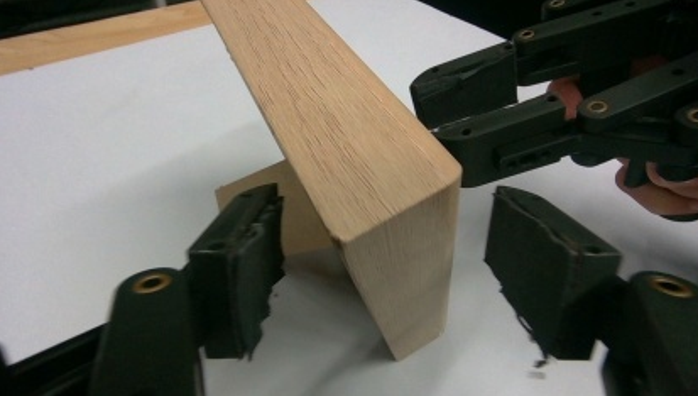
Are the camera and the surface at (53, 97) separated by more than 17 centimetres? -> Yes
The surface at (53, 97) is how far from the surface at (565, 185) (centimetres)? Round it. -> 36
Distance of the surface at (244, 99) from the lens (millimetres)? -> 277
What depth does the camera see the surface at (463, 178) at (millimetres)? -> 117
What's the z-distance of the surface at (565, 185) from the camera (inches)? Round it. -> 10
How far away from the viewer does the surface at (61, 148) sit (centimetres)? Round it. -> 22
